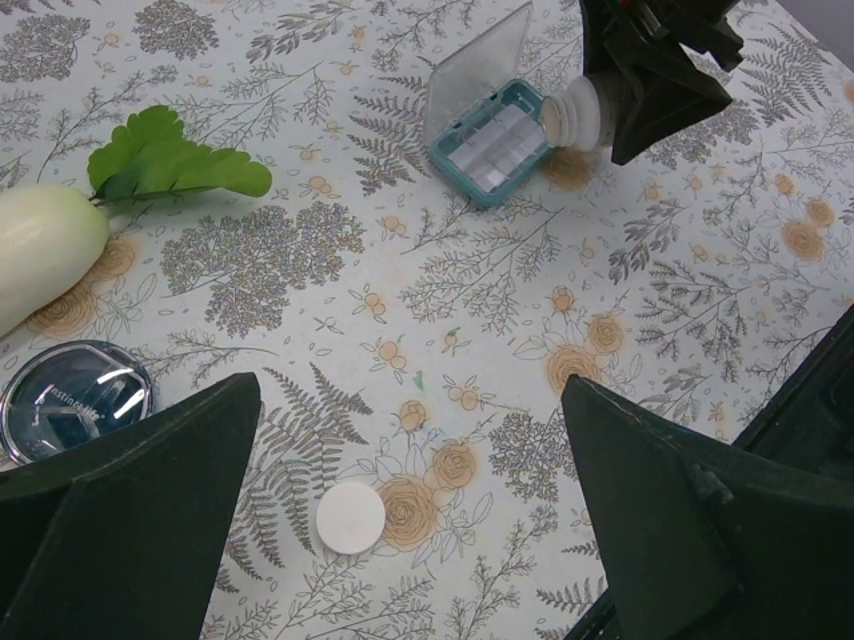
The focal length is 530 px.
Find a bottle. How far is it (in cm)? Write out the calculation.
Position in the image: (579, 116)
Endpoints: (575, 149), (583, 76)
Span in pixels = √((583 - 575)² + (149 - 76)²) = 73 px
Real span ≈ 4.7 cm
Distance from the camera = focal length × real span / span in pixels = 530 × 4.7 / 73 = 34.1 cm
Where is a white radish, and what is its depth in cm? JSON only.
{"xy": [55, 234], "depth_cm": 27.8}
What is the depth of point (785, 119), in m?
0.490
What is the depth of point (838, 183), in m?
0.474
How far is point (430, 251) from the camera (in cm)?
36.8
